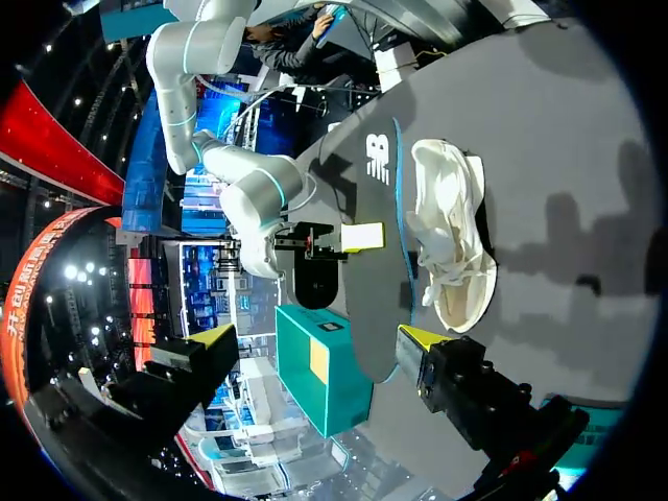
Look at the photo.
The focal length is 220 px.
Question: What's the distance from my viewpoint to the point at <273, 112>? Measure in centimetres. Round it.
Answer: 233 centimetres

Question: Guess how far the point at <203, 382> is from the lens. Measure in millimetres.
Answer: 64 millimetres

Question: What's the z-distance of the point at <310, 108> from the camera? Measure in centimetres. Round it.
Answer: 228 centimetres

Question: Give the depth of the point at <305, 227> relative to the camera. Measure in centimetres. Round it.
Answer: 25 centimetres

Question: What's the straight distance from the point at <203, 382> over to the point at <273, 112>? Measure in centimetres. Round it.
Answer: 294 centimetres

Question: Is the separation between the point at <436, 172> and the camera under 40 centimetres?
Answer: yep

